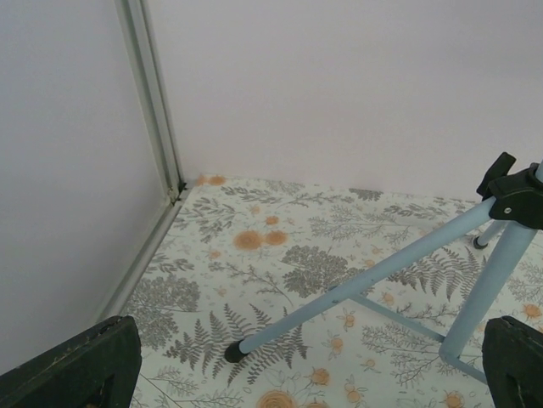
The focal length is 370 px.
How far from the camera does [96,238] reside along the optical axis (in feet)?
1.598

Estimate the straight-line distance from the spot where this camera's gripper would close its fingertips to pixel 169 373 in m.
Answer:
0.355

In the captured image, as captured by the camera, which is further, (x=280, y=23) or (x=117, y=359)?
(x=280, y=23)

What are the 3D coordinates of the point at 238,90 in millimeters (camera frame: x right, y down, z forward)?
(-48, -171, 560)

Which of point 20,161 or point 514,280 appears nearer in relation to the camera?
point 20,161

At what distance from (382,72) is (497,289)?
1.102ft

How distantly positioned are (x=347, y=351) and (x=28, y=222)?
1.166 ft

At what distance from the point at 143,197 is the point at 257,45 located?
28.9 cm

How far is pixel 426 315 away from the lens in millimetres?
436

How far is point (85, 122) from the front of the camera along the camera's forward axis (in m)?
0.446

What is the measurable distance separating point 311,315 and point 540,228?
19.5 centimetres

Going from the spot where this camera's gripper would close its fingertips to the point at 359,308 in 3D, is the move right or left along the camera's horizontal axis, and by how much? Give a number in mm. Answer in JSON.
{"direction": "right", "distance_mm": 99}

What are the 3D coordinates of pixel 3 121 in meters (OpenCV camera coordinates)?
(-0.234, -0.072, 0.343)

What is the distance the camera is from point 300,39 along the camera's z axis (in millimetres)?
493

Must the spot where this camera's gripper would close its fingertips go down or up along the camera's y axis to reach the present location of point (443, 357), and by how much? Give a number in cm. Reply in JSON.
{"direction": "down", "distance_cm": 11.9}

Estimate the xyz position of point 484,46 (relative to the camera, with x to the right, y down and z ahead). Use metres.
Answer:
(0.276, -0.204, 0.447)

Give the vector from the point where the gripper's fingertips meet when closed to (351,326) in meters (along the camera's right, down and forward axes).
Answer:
(0.085, 0.111, 0.334)

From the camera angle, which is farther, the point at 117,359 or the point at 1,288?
the point at 1,288

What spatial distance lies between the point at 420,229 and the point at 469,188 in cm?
12.6

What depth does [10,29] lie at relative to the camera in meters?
0.340

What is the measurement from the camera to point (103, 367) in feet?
0.273

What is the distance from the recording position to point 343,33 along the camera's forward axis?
18.76 inches

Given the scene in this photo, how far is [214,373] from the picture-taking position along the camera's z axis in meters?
0.394

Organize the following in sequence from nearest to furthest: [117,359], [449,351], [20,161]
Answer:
[117,359], [449,351], [20,161]

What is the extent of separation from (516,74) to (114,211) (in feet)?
1.885

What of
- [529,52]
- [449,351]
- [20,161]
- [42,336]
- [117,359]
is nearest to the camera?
[117,359]

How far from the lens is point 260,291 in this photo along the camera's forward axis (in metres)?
0.474
